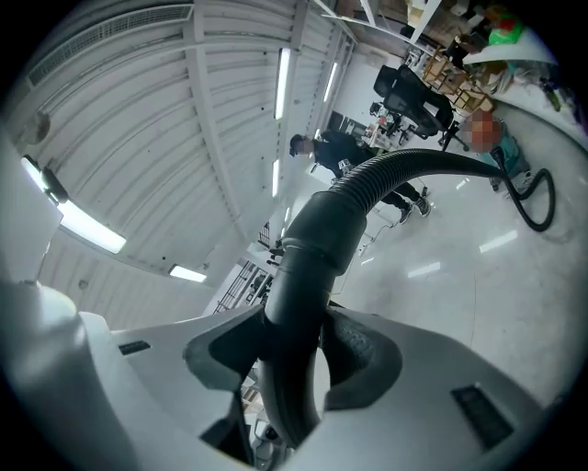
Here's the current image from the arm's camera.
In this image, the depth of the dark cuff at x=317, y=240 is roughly 3.4in.
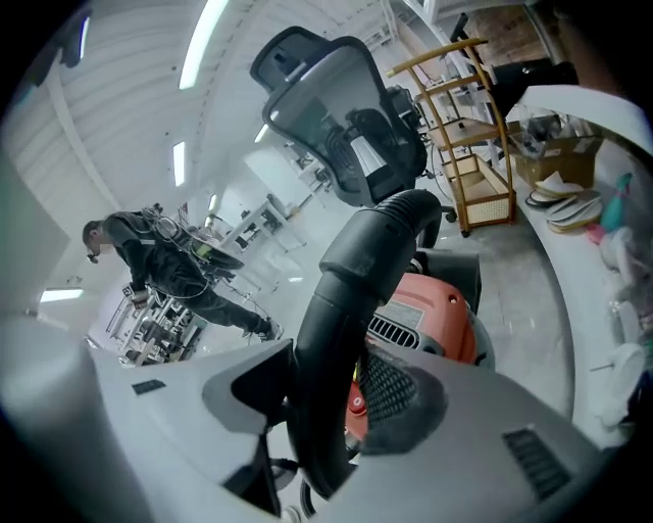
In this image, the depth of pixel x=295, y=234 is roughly 76.9in.
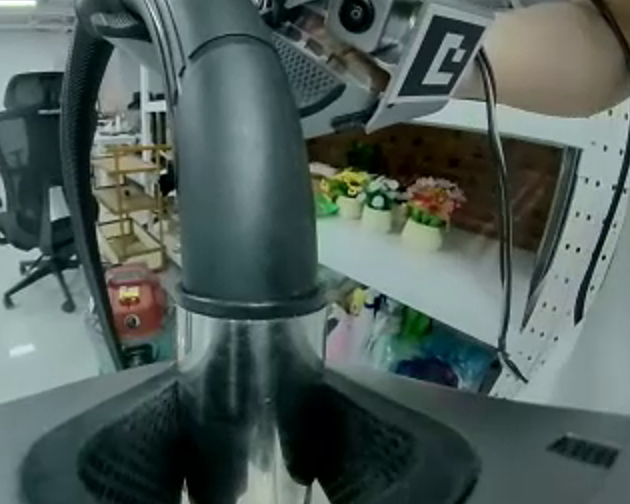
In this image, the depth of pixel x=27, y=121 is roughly 30.6in.
